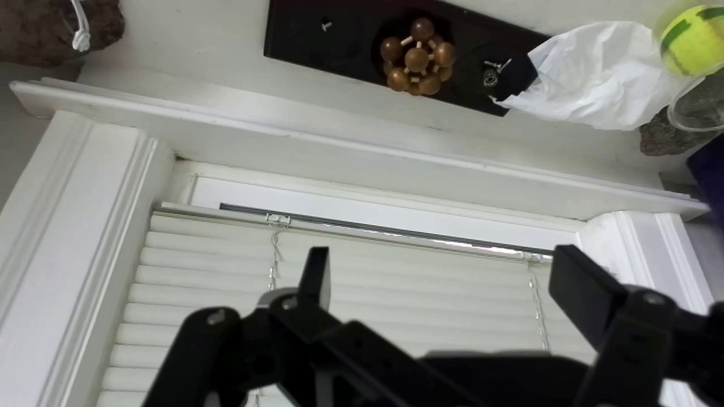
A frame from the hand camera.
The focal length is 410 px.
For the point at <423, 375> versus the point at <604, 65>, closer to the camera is the point at <423, 375>.
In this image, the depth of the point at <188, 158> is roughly 49 cm.
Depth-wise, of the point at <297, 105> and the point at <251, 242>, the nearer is the point at <251, 242>.
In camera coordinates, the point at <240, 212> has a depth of 45 cm.
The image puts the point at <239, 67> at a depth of 48 cm.
